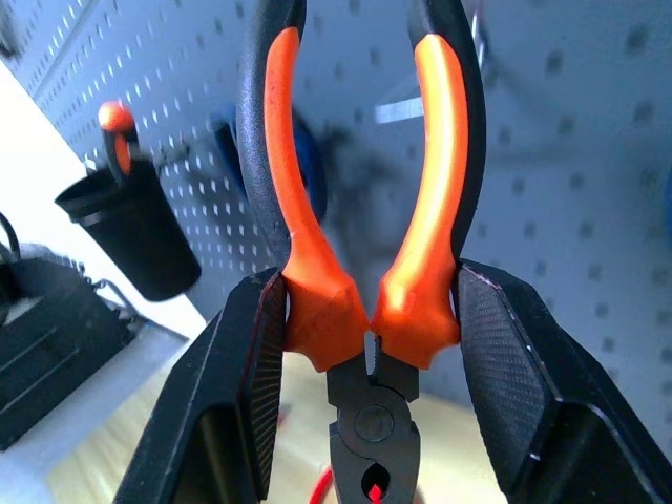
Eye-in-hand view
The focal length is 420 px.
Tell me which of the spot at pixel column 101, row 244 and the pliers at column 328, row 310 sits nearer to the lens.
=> the pliers at column 328, row 310
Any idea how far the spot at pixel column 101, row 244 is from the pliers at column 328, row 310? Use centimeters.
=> around 31.5 cm
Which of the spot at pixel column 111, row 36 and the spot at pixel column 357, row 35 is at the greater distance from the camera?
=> the spot at pixel column 111, row 36
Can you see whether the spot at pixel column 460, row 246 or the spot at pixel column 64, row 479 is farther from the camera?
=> the spot at pixel column 64, row 479
